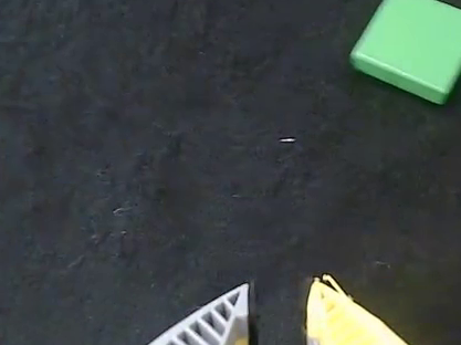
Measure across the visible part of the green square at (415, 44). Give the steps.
Actual span ≈ 3.5 cm
Edges: (397, 87), (434, 0)
Span in the image = √((434 - 397)² + (87 - 0)²) = 95 px
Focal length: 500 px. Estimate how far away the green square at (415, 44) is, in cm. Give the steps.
Distance from the camera = focal length · actual span / span in the image = 500 · 3.5 / 95 = 18.4 cm
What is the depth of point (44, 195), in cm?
17.6
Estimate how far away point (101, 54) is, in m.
0.192
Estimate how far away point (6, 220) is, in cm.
17.5
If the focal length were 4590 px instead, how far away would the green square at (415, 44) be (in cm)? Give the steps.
Distance from the camera = focal length · actual span / span in the image = 4590 · 3.5 / 95 = 169.1 cm
